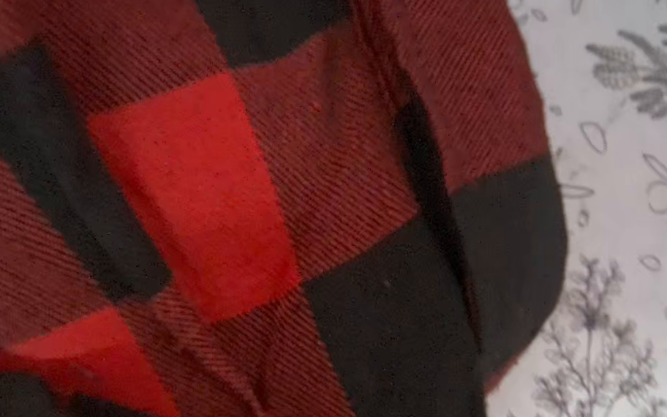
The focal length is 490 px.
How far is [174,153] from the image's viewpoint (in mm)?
97

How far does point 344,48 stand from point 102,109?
50 mm

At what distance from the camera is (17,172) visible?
89 millimetres

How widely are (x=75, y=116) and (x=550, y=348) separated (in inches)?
4.60

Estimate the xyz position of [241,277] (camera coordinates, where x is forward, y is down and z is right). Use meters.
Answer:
(0.101, 0.014, -0.019)

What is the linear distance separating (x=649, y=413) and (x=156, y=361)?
4.91 inches

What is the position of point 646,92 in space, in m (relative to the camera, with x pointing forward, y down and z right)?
(0.136, -0.027, 0.080)

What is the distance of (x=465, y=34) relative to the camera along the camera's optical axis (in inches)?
4.56

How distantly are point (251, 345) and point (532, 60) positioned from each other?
93 millimetres

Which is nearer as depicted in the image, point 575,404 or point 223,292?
point 223,292

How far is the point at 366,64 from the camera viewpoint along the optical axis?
0.11 m

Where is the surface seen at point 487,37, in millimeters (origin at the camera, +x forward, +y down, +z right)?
(118, -34, 34)

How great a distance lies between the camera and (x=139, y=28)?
97 millimetres

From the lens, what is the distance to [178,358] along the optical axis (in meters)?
0.10

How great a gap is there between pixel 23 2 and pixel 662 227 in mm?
153

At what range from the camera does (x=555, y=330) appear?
123 millimetres

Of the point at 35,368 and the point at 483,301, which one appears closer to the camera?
the point at 35,368

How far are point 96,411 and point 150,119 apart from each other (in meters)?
0.05

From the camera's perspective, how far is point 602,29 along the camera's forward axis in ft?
0.44

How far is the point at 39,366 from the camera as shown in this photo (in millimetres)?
89

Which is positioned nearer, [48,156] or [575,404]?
[48,156]
